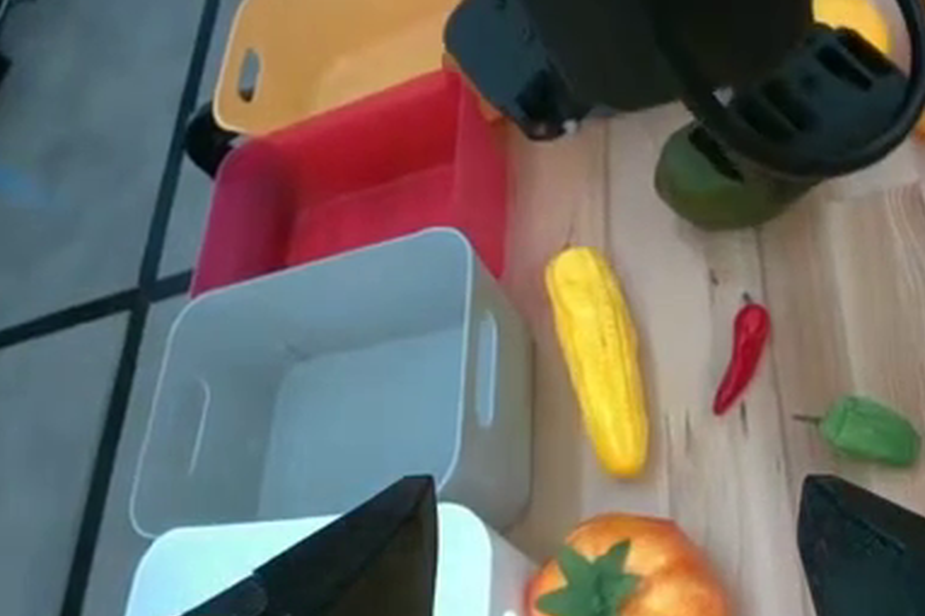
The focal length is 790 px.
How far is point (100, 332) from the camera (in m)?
2.15
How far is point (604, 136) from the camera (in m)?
0.47
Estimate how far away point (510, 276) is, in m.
0.46
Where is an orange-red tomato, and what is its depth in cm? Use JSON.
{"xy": [629, 614], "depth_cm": 28.6}
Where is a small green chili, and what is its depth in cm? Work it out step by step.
Position in the image: (873, 431)
Edges: (850, 458), (869, 399)
Span in pixels = √((869 − 850)² + (458 − 399)²) = 62 px
Actual span ≈ 2.6 cm
Distance from the camera = focal length × actual span ÷ span in pixels = 790 × 2.6 ÷ 62 = 33.1 cm
